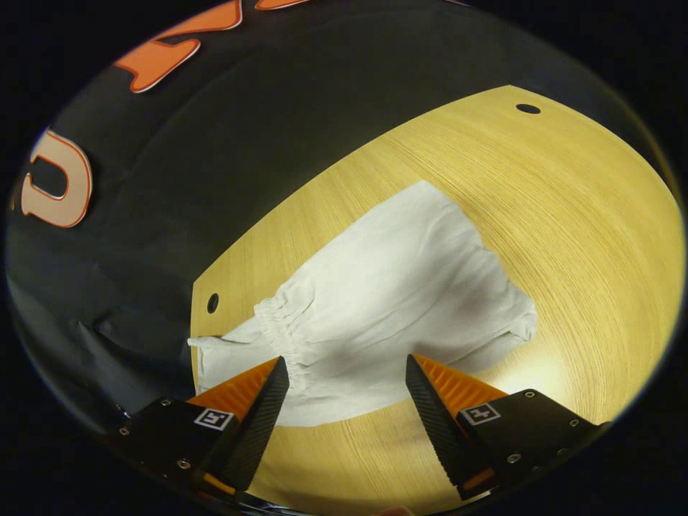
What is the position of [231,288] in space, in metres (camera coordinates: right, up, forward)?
(-0.243, -0.074, 0.450)

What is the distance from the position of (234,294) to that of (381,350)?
0.360 m

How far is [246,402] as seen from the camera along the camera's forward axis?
8.1 centimetres

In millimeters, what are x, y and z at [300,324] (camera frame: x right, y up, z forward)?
(-51, -89, 257)

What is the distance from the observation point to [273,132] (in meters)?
0.322

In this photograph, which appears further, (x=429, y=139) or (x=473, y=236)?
(x=429, y=139)

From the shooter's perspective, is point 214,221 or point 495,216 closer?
point 495,216

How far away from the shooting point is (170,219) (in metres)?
0.370

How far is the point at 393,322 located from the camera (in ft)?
0.623

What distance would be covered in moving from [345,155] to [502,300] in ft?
1.353

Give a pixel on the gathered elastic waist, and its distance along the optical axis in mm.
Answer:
(282, 319), 260 mm

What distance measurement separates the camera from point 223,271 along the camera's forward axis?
1.643ft

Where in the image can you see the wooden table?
(583, 215)

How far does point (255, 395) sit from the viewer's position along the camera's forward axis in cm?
9.0

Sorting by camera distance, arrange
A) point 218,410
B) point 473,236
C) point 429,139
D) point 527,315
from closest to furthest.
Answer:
1. point 218,410
2. point 527,315
3. point 473,236
4. point 429,139

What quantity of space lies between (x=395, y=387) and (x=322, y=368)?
82 millimetres

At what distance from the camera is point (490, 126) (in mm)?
269

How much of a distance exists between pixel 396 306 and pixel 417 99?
0.440 meters

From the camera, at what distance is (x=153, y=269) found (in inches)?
17.32
